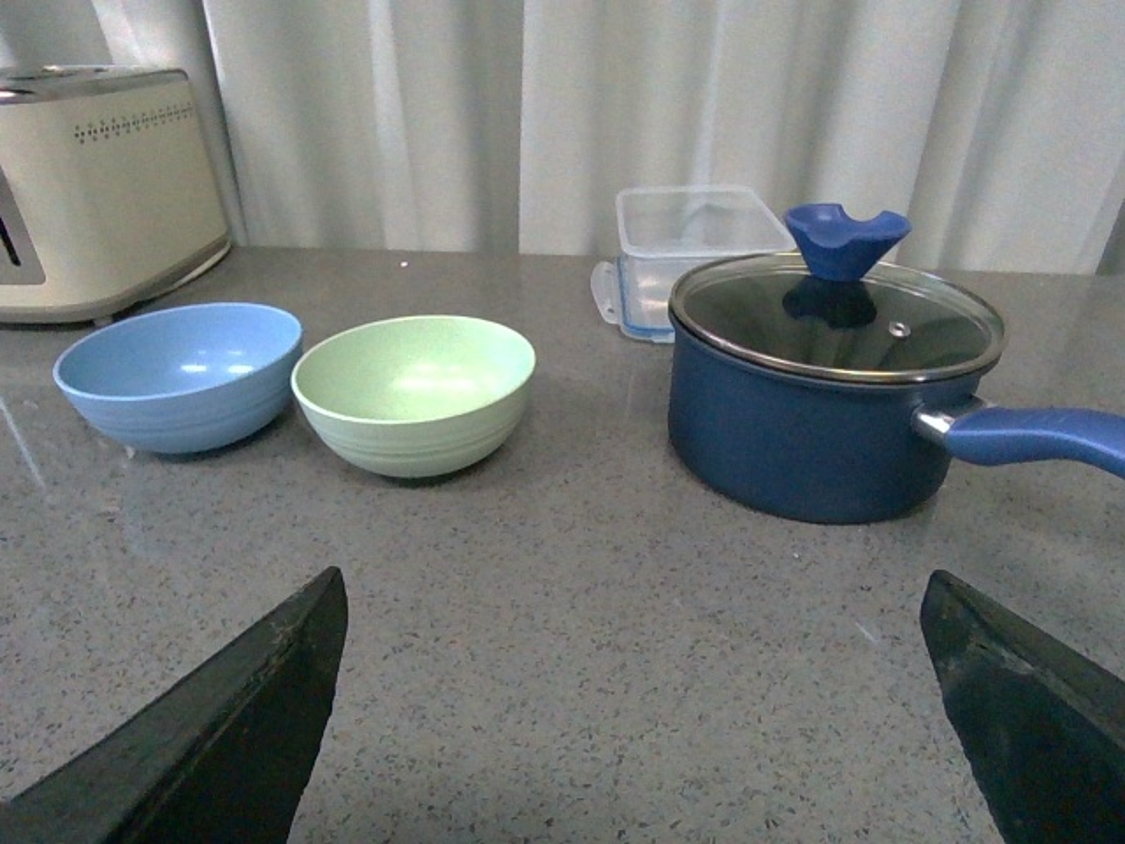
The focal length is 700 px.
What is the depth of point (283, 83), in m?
0.675
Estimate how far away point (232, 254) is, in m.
0.741
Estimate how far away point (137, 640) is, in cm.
28.7
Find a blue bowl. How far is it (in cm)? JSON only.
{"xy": [217, 387], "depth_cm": 36.5}
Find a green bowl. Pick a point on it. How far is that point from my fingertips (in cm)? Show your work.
Where the fingertips would meet: at (618, 588), depth ≈ 10.0 cm
Green bowl: at (412, 396), depth ≈ 43.8 cm
Forward = object depth - fingertip depth = 43.8 - 10.0 = 33.8 cm
Right of the fingertips ≈ -10.2 cm
Down from the fingertips ≈ -4.4 cm
Distance = √(forward² + right² + down²) = √(33.8² + (-10.2)² + (-4.4)²) = 35.6 cm
